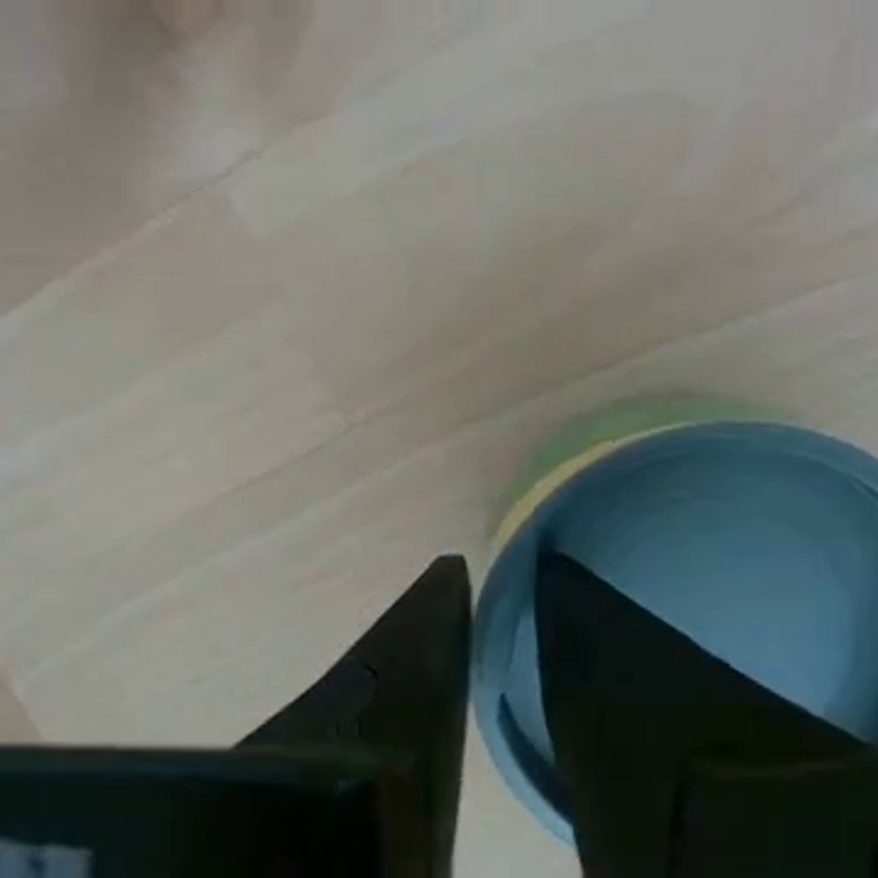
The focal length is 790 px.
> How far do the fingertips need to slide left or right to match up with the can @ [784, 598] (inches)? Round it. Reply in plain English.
For the fingers to line up with the can @ [784, 598], the hand should shift 2 inches to the right.
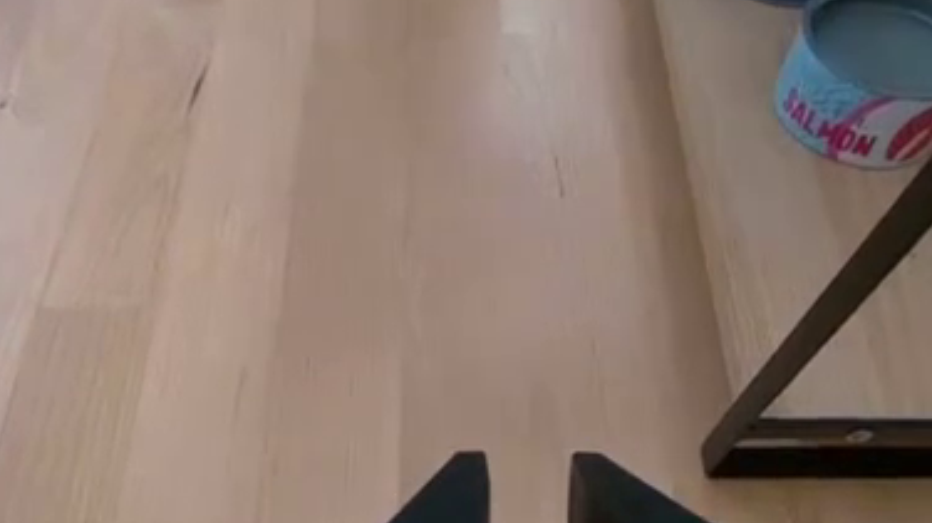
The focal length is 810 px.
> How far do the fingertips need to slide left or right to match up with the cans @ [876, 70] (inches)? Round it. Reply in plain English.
For the fingers to line up with the cans @ [876, 70], the hand should shift 5 inches to the right.
